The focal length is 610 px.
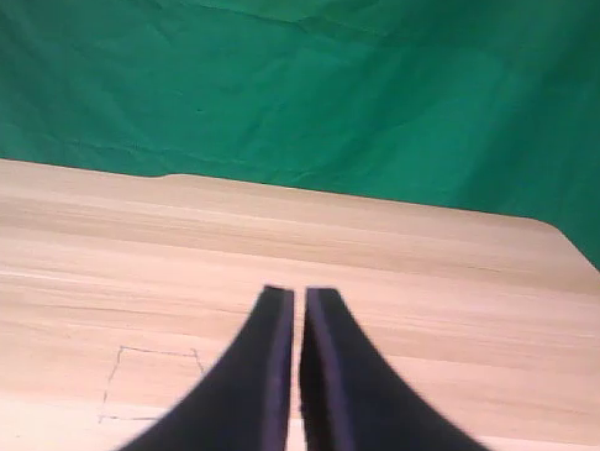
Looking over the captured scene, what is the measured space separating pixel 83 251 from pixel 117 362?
0.168 metres

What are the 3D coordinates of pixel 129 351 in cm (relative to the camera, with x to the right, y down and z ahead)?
(-13.0, 9.6, 47.0)

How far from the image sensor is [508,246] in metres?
0.755

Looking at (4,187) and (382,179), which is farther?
(382,179)

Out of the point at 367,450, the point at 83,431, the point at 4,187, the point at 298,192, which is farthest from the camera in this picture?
the point at 298,192

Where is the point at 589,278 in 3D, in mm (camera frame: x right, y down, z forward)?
(333, 61, 710)

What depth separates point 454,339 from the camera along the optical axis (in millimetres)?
556

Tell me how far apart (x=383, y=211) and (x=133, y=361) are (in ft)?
1.371

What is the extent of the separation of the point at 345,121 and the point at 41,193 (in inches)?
20.25

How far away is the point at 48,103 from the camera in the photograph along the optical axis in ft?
3.290

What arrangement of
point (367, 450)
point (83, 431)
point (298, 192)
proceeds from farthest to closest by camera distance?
point (298, 192), point (83, 431), point (367, 450)

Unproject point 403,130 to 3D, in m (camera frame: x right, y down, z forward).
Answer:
(0.174, -0.162, 1.023)

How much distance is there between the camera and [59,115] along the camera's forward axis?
101.1 cm

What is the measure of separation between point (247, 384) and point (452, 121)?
98.5cm

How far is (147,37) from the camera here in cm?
96.2

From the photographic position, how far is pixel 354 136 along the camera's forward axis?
1.027 meters

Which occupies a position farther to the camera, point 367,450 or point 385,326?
point 385,326

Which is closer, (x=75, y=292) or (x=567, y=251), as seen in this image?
(x=75, y=292)

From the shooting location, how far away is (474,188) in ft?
3.466

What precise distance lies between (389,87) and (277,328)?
36.97 inches

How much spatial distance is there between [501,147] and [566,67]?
0.520 feet

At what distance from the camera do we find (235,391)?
0.268 feet

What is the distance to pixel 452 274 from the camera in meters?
0.663
